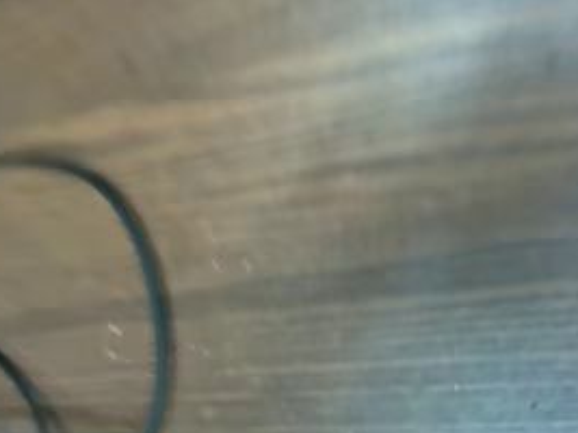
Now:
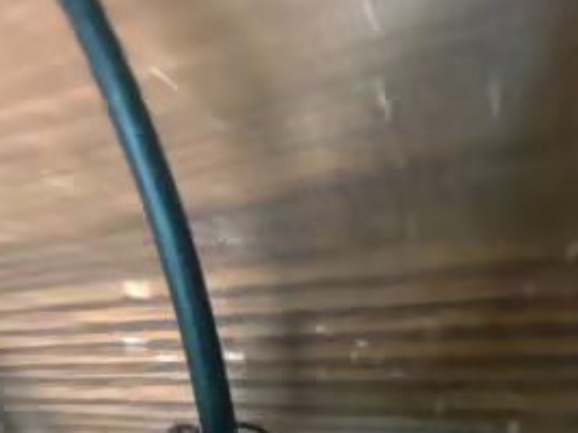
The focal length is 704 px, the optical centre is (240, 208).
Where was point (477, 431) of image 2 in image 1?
[238, 385]
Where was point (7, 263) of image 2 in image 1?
[48, 317]
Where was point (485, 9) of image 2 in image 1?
[242, 246]
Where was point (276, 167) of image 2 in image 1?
[174, 287]
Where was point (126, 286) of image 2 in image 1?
[107, 329]
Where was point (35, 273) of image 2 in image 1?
[62, 322]
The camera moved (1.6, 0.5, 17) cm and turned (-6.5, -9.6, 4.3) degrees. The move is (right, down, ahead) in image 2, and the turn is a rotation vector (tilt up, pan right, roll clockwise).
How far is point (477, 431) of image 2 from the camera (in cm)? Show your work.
Match in image 1: (238, 385)
Lens distortion: small
Without the rotation = (238, 385) rotated by (6.5, 9.6, -4.3) degrees = (366, 299)
Shift in y = 299 − 431 = -132 px
Pixels from centre = 299 − 208 = 91 px
Depth = (focal length × move down − pixels from centre × move ahead) / shift = (704 × 0.5 − 91 × 17) / (-132) = (352 − 1547) / (-132) = -1195 / (-132) = 9.1 cm
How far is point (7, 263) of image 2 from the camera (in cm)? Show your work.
Match in image 1: (48, 317)
Lens distortion: small
Without the rotation = (48, 317) rotated by (6.5, 9.6, -4.3) degrees = (177, 243)
Shift in x = 177 − 7 = 170 px
Pixels from centre = 177 − 240 = -63 px
Depth = (focal length × move right − pixels from centre × move ahead) / shift = (704 × 1.6 − (-63) × 17) / 170 = (1126.4 − (-1071)) / 170 = 2197.4 / 170 = 12.9 cm
